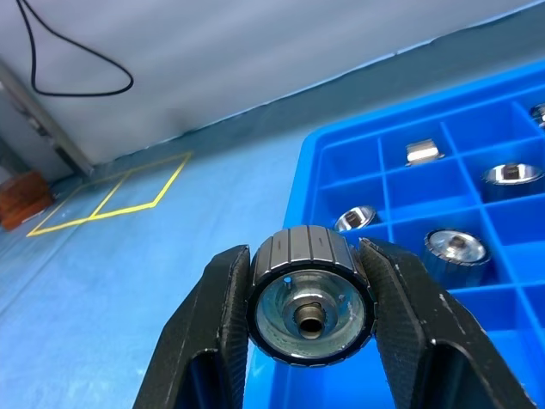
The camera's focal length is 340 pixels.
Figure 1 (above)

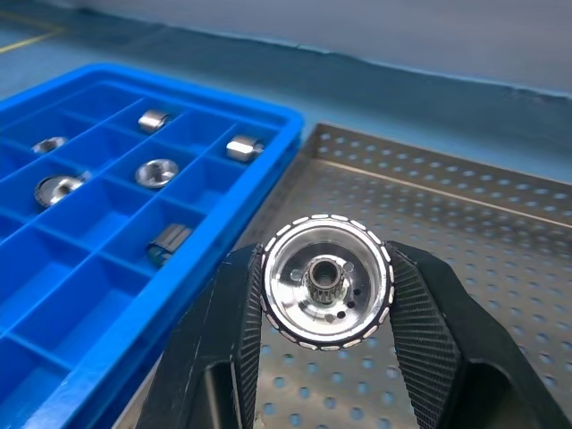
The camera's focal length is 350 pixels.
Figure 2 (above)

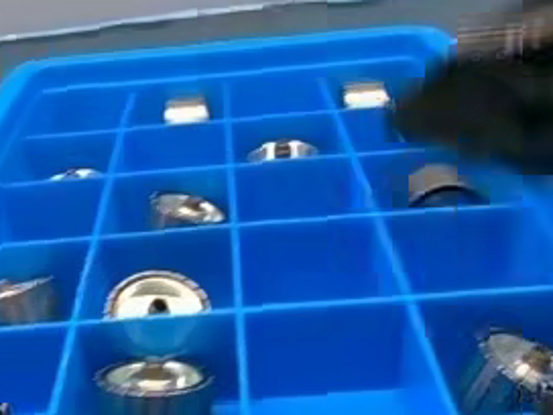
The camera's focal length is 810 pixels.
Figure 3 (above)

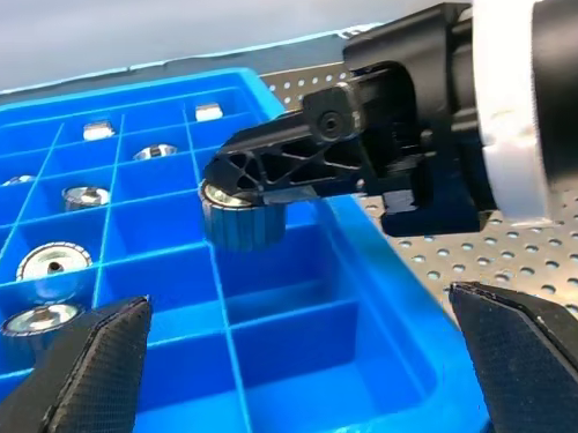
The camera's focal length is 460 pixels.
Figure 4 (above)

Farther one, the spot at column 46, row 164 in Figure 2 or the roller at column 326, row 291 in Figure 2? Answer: The spot at column 46, row 164 in Figure 2
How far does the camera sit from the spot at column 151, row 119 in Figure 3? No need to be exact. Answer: 427 mm
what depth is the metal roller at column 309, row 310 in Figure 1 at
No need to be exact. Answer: 83 mm
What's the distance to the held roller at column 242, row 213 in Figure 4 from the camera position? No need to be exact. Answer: 171 mm
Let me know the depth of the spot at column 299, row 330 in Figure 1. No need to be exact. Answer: 84 mm
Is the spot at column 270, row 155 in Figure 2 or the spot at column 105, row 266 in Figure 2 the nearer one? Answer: The spot at column 105, row 266 in Figure 2
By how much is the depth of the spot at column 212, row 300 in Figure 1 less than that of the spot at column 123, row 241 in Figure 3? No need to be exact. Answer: 210 mm
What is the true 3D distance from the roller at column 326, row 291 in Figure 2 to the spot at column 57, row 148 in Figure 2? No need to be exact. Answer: 275 mm
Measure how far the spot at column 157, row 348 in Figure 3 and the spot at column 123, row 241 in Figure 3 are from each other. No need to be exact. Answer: 53 mm
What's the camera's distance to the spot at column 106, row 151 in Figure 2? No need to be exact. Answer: 316 mm
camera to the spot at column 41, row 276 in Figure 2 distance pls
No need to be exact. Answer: 233 mm
